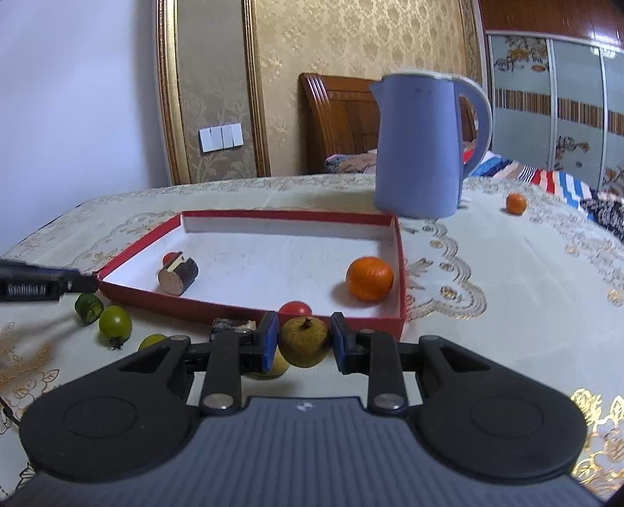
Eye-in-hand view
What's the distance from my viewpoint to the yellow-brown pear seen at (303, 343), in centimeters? 12.4 cm
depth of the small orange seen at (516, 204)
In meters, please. 0.419 m
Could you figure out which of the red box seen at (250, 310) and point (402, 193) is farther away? point (402, 193)
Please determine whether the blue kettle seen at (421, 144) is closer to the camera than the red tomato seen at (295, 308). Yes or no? no
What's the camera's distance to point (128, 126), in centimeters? 88.6 cm
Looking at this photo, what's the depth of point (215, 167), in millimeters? 1077 mm
